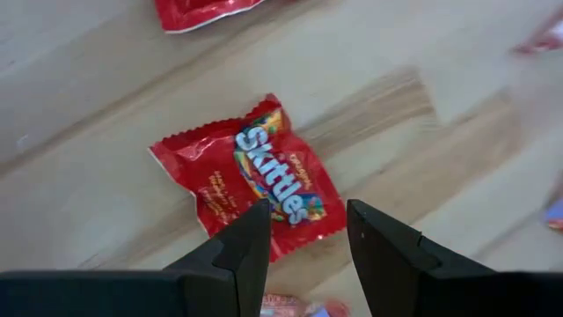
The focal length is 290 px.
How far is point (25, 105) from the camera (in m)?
0.13
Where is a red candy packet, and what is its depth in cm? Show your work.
Pixel: (239, 161)
Opposite edges: (200, 220), (307, 145)
Size in pixels = √((307 − 200)² + (220 − 145)²) = 131 px
True size ≈ 6.4 cm
Distance from the camera = focal length × true size / size in pixels = 290 × 6.4 / 131 = 14.2 cm
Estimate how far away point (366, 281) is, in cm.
8.8
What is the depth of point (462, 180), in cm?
17.4
